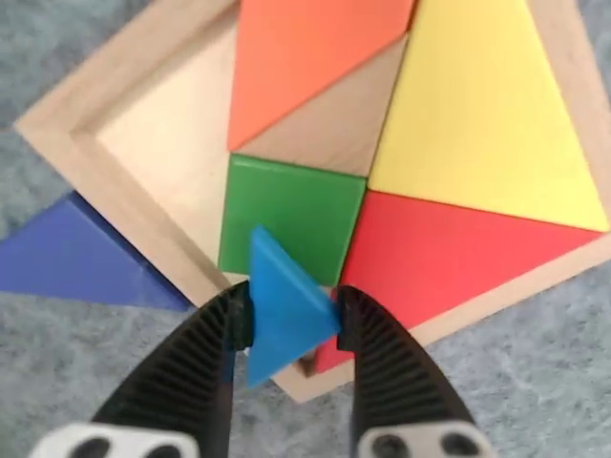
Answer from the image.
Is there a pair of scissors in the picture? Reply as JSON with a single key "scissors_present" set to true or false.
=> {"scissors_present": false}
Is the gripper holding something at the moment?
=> Yes, it is.
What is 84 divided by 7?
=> 84 divided by 7 is 12.
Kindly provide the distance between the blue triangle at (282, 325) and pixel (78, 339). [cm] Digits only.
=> 8.6
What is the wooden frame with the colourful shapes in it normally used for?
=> It is a puzzle tray, used for fitting the shaped pieces together inside it.
